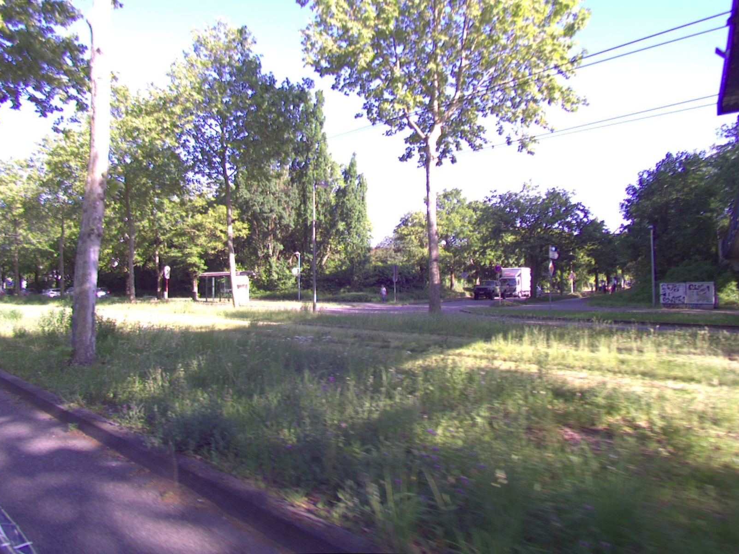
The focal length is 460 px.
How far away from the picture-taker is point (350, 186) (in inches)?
1809

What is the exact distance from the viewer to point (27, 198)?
39066 millimetres

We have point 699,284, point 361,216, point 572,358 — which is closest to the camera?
point 572,358

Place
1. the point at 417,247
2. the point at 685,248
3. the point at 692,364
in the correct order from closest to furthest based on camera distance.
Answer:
the point at 692,364
the point at 685,248
the point at 417,247

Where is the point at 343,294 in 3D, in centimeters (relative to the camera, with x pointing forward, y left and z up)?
(4723, 272, -172)

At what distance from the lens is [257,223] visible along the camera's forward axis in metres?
50.7

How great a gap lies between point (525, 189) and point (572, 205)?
4172 millimetres

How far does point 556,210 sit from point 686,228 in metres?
8.66

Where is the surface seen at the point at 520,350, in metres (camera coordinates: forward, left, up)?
(8.70, -2.80, -1.33)

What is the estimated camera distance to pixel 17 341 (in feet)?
34.6

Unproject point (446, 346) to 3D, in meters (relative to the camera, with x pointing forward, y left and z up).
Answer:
(9.92, -1.64, -1.45)

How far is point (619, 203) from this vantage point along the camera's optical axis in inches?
1503

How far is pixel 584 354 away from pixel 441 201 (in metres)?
50.6

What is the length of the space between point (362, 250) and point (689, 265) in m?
26.7

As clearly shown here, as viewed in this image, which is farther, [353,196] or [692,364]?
[353,196]

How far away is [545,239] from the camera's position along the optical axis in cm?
4033

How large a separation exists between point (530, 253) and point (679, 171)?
12.3 meters

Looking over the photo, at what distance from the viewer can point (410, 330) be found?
13432 millimetres

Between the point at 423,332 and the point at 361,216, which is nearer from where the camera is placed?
the point at 423,332

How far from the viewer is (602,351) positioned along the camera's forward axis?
28.3ft

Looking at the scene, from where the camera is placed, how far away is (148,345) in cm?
903

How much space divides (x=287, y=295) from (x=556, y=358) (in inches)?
1542

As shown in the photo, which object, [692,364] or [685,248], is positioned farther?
[685,248]
